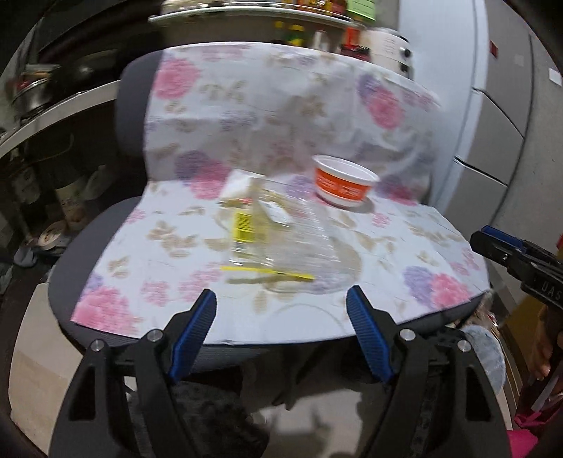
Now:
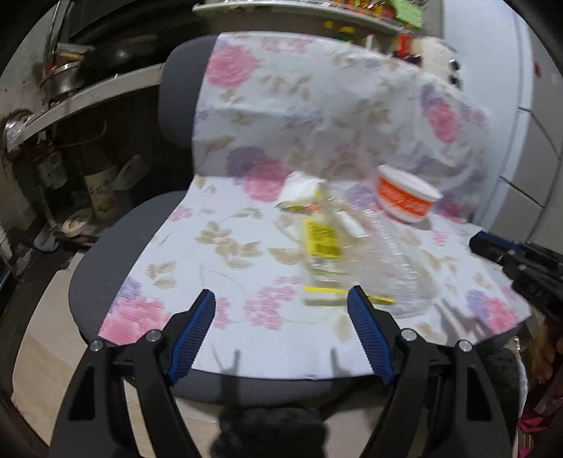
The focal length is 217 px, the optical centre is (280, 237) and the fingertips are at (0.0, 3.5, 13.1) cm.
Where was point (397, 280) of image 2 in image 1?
[319, 259]
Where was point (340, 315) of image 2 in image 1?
[259, 291]
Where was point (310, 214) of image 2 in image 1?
[241, 206]
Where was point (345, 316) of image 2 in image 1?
[263, 293]
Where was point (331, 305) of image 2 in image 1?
[251, 282]
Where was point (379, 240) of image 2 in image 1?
[306, 225]
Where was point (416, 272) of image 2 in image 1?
[341, 252]
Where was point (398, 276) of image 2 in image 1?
[320, 256]
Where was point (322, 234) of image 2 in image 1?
[246, 222]
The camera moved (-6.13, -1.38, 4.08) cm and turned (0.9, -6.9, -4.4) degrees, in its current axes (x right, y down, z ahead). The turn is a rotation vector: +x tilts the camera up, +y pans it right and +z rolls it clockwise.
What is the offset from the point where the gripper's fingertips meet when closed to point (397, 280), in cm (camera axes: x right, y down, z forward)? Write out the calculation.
In image 1: (319, 259)
Lens distortion: too large to triangulate
Depth ≈ 24.1 cm
Right of the camera ≈ 14.6 cm
Down from the camera ≈ 5.4 cm
From the fingertips = (right, down, depth) - fingertips = (14.6, 5.4, 24.1) - (0.0, 3.5, 13.1) = (14.6, 1.9, 11.0) cm
Would the fingertips close on that exact spot? no
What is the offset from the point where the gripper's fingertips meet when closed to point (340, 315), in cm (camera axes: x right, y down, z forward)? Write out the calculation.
In image 1: (259, 291)
Lens distortion: too large to triangulate
Depth ≈ 20.2 cm
Right of the camera ≈ 5.9 cm
Down from the camera ≈ 7.8 cm
From the fingertips = (right, down, depth) - fingertips = (5.9, 7.8, 20.2) - (0.0, 3.5, 13.1) = (5.9, 4.3, 7.1) cm
Would the fingertips close on that exact spot? no
